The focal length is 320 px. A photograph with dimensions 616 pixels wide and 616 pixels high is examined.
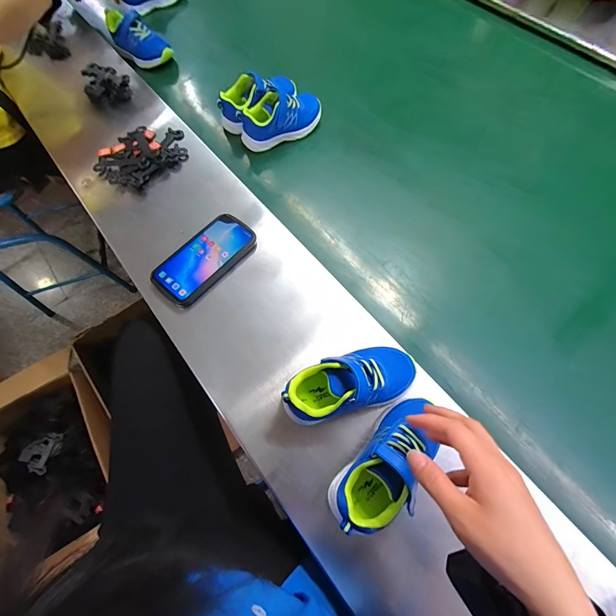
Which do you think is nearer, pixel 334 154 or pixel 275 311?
pixel 275 311

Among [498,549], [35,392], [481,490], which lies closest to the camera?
[498,549]

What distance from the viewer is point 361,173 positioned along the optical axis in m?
0.615

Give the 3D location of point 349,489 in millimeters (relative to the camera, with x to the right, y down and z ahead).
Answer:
(41, 186, 324)

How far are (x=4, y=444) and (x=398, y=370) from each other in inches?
44.57

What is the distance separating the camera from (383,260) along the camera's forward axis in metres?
0.523

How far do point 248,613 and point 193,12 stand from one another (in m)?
1.215

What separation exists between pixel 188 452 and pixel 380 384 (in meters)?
0.303

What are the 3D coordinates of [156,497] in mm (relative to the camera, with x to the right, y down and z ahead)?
(-211, 263, 430)

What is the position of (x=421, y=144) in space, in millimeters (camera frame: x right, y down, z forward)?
(217, -314, 636)

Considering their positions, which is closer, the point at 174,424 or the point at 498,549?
the point at 498,549

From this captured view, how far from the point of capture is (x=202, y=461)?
463 mm

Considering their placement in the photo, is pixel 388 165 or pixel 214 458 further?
pixel 388 165

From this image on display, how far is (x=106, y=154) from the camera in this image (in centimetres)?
57.7

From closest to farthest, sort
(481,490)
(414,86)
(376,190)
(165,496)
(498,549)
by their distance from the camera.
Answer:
(498,549)
(481,490)
(165,496)
(376,190)
(414,86)

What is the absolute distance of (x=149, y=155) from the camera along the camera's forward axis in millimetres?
549

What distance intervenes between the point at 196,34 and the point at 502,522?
1.189 m

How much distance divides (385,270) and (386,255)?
0.100 ft

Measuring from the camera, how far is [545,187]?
0.607m

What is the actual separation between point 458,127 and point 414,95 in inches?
6.04

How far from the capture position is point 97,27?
75.6cm

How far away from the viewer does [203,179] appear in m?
0.519

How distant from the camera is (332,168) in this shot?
2.039 ft
